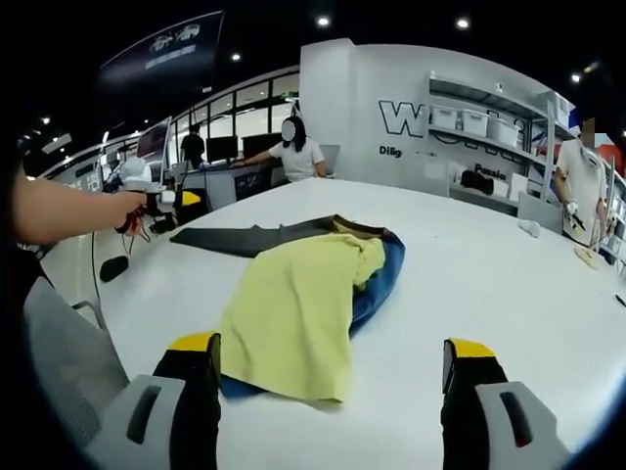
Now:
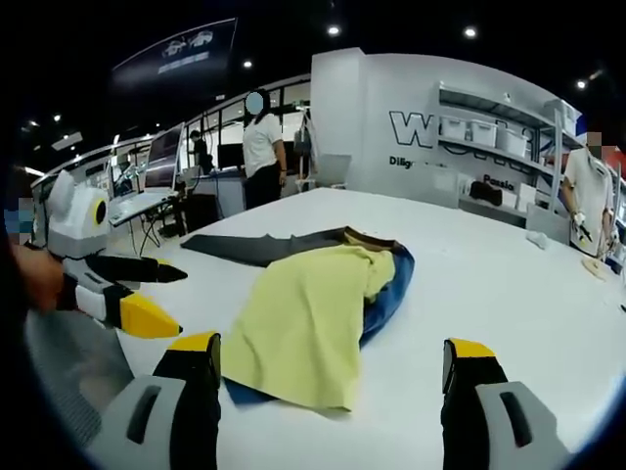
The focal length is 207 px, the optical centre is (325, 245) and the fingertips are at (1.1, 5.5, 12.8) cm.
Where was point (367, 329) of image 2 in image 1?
[357, 317]
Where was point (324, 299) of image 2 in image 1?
[312, 287]
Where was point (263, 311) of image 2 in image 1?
[251, 302]
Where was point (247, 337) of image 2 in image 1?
[236, 328]
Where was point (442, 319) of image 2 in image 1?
[434, 307]
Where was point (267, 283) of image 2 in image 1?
[255, 273]
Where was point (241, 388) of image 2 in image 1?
[231, 381]
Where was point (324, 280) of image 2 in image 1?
[313, 269]
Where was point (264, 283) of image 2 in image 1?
[252, 274]
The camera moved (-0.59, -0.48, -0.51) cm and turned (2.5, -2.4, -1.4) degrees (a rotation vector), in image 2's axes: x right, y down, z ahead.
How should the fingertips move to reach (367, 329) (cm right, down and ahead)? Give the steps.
Same point in image 1: (357, 317)
Lens distortion: small
With the camera's turn undone = (357, 317) rotated by (-2.5, 2.4, 1.4) degrees = (365, 329)
Shift in x = 365 - 367 = -2 px, too small to triangulate
Depth ≈ 23.5 cm
Right of the camera ≈ 5.1 cm
Down from the camera ≈ 10.2 cm
From the fingertips = (right, down, depth) - fingertips = (5.1, 10.2, 23.5) - (1.1, 5.5, 12.8) = (4.0, 4.7, 10.7) cm
If I closed now, would that point be between the fingertips? no
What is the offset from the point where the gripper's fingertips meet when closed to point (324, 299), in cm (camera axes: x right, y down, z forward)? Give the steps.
Same point in image 1: (312, 287)
Lens distortion: small
With the camera's turn undone = (312, 287) rotated by (-2.5, 2.4, 1.4) degrees = (319, 296)
Shift in x = 319 - 324 = -5 px, too small to triangulate
Depth ≈ 29.0 cm
Right of the camera = (x - centre x) * depth / focal length = (324 - 325) * 29.0 / 207 = -0.1 cm
Down from the camera = (y - centre y) * depth / focal length = (299 - 245) * 29.0 / 207 = 7.6 cm
From the fingertips = (right, down, depth) - fingertips = (-0.1, 7.6, 29.0) - (1.1, 5.5, 12.8) = (-1.2, 2.1, 16.2) cm
If I closed now, would that point be between the fingertips? no
